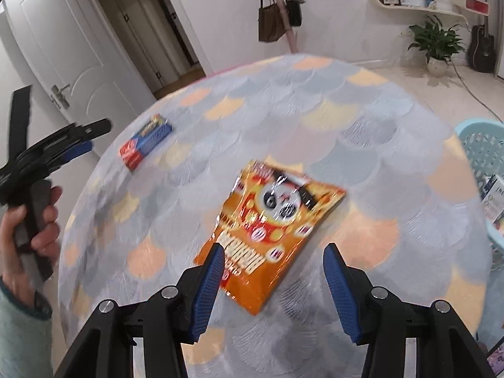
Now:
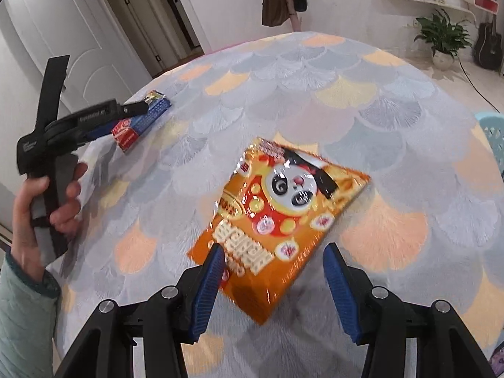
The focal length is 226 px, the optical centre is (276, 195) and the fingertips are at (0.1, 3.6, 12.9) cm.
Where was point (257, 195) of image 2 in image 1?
[251, 209]
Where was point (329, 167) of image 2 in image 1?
[310, 184]
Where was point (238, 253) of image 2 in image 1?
[236, 258]
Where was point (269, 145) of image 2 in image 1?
[261, 167]
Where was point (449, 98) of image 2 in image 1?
[426, 113]
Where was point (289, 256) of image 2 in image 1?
[277, 259]
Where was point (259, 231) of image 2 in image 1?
[253, 239]
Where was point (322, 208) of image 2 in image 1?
[304, 218]
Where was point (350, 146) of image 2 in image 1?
[330, 164]
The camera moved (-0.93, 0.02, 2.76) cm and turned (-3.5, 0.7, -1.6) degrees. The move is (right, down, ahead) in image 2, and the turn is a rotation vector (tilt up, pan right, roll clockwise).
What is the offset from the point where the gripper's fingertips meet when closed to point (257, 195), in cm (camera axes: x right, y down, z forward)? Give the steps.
Match in image 1: (251, 209)
Lens distortion: small
With the camera's turn undone = (251, 209) rotated by (3.5, -0.7, 1.6) degrees = (248, 194)
Disparity in x = 248 - 257 = -9 px, too small to triangulate
Depth ≈ 14.4 cm
Right of the camera = (x - centre x) * depth / focal length = (257 - 276) * 14.4 / 226 = -1.2 cm
Down from the camera = (y - centre y) * depth / focal length = (195 - 195) * 14.4 / 226 = 0.0 cm
From the fingertips = (right, down, depth) - fingertips = (-1.2, 0.0, 14.4) - (0.1, 3.6, 12.9) = (-1.3, -3.6, 1.5) cm
Between the fingers? no
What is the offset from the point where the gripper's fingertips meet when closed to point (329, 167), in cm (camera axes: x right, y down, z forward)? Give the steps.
Match in image 1: (310, 184)
Lens distortion: too large to triangulate
Depth ≈ 13.9 cm
Right of the camera ≈ 3.4 cm
Down from the camera ≈ -1.8 cm
From the fingertips = (right, down, depth) - fingertips = (3.4, -1.8, 13.9) - (0.1, 3.6, 12.9) = (3.3, -5.4, 1.0) cm
Between the fingers? no
